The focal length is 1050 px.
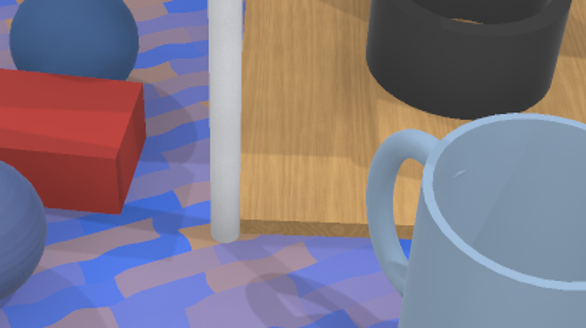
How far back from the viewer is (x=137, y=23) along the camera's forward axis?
1.803 feet

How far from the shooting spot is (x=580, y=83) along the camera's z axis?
1.686 feet

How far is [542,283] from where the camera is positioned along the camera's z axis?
0.278 meters

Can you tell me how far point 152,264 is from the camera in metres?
0.425

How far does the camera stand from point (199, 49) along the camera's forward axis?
535mm

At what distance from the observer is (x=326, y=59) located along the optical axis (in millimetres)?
520
